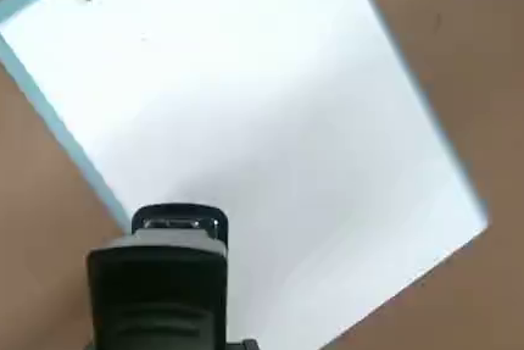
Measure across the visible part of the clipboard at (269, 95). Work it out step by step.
Physical size ≈ 22.1 cm
Edges: (108, 209), (380, 18)
Size in the image = √((380 - 108)² + (209 - 18)²) = 332 px
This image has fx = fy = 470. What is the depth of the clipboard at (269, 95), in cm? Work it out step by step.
Depth = focal length × physical size / size in the image = 470 × 22.1 / 332 = 31.3 cm
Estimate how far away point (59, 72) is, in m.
0.289
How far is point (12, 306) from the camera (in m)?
0.308
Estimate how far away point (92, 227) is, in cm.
30.8
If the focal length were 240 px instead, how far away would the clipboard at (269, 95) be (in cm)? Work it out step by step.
Depth = focal length × physical size / size in the image = 240 × 22.1 / 332 = 16.0 cm
